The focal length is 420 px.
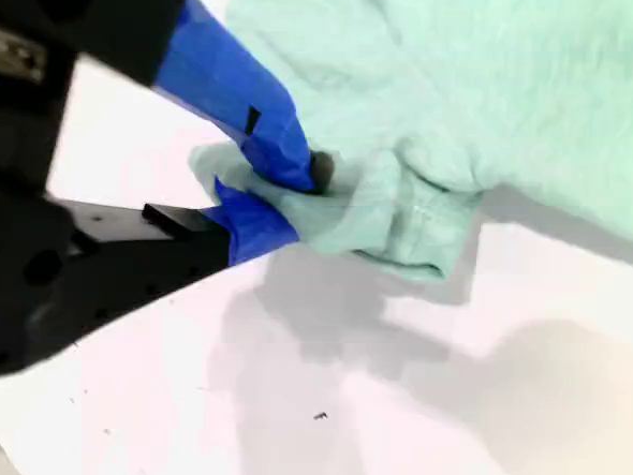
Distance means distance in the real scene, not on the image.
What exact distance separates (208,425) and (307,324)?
6.4 centimetres

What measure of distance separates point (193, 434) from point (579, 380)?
142mm

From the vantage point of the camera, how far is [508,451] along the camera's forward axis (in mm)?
102

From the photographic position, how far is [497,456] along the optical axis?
0.103 metres

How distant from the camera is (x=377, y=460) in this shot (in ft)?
0.402

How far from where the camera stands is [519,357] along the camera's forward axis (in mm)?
103

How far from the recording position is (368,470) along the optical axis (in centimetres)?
12.4

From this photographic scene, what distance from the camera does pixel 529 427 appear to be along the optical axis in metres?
0.100

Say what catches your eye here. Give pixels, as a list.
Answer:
- tshirt (461, 70)

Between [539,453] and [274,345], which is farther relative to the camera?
[274,345]

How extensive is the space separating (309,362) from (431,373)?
0.139ft

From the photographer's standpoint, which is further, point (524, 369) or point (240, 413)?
point (240, 413)

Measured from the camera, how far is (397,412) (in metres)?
0.121

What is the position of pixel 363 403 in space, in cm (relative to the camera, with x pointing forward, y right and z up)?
(12.8, 1.4, -5.1)

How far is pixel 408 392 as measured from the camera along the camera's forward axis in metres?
0.120

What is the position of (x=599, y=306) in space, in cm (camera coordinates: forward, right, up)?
(9.4, 6.4, -1.6)
